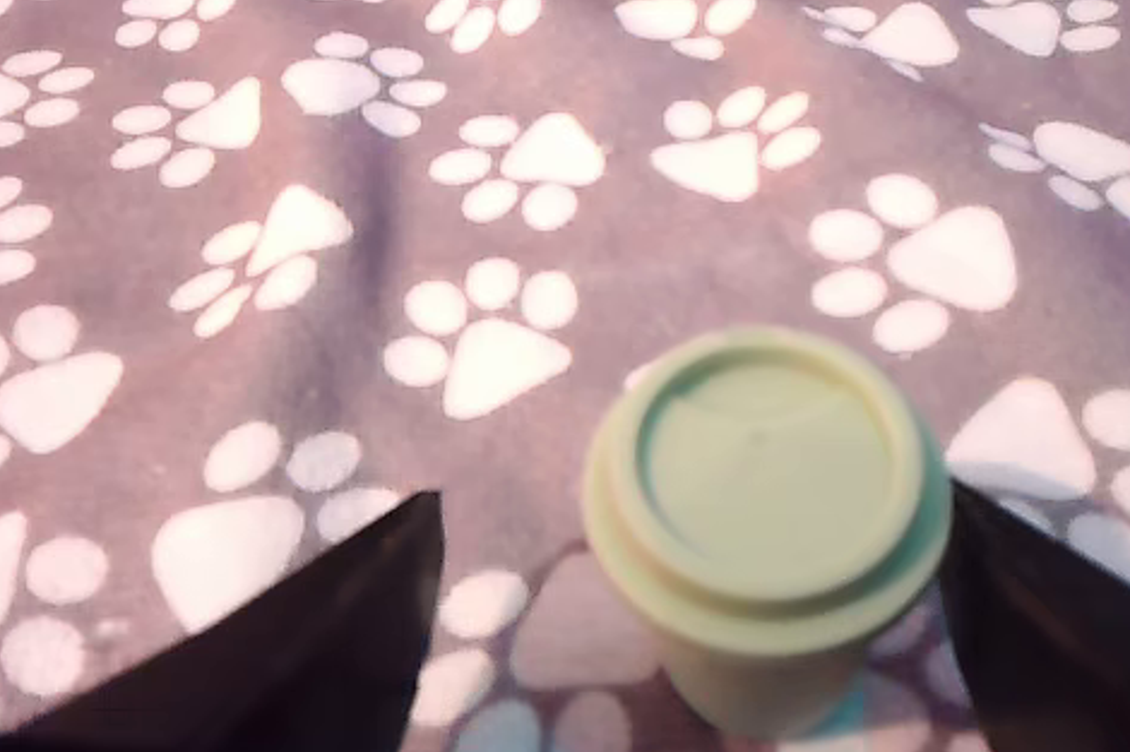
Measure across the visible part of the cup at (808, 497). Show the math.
Real span ≈ 3.3 cm
Edges: (633, 604), (921, 430)
Span in the image = √((921 − 633)² + (604 − 430)²) = 336 px
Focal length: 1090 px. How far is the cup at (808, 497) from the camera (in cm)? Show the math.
Distance = focal length × real span ÷ span in the image = 1090 × 3.3 ÷ 336 = 10.7 cm
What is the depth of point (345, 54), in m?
0.237
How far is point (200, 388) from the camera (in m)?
0.172
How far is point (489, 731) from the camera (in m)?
0.131
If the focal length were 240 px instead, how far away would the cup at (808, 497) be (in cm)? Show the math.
Distance = focal length × real span ÷ span in the image = 240 × 3.3 ÷ 336 = 2.4 cm
